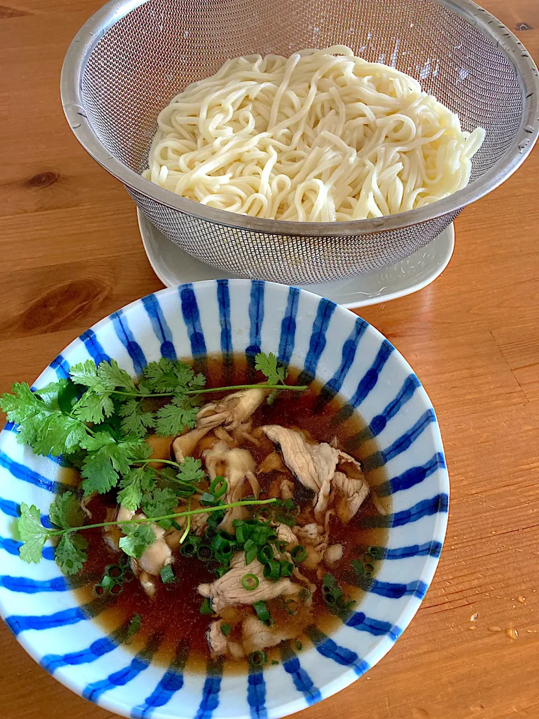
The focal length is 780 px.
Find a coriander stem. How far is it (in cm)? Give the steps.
Position in the image: (164, 516)
Edges: (50, 533), (274, 499)
Apparent size = √((274 − 50)² + (533 − 499)²) = 227 px
Actual size ≈ 9.0 cm
Distance = focal length × actual size ÷ apparent size = 780 × 9.0 ÷ 227 = 30.9 cm
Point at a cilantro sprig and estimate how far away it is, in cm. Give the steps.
Position in the image: (77, 541)
Edges: (22, 539), (276, 500)
Apparent size = √((276 − 22)² + (539 − 500)²) = 257 px
Actual size ≈ 10.0 cm
Distance = focal length × actual size ÷ apparent size = 780 × 10.0 ÷ 257 = 30.4 cm
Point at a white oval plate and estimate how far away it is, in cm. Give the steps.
Position in the image: (335, 291)
Edges: (149, 261), (436, 276)
Apparent size = √((436 − 149)² + (276 − 261)²) = 287 px
Actual size ≈ 14.4 cm
Distance = focal length × actual size ÷ apparent size = 780 × 14.4 ÷ 287 = 39.1 cm
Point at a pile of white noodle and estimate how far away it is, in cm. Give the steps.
Position in the image: (310, 140)
Edges: (154, 137), (479, 143)
Apparent size = √((479 − 154)² + (143 − 137)²) = 325 px
Actual size ≈ 16.5 cm
Distance = focal length × actual size ÷ apparent size = 780 × 16.5 ÷ 325 = 39.6 cm
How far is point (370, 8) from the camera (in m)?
0.447
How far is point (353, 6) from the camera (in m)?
0.449
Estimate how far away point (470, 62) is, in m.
0.419
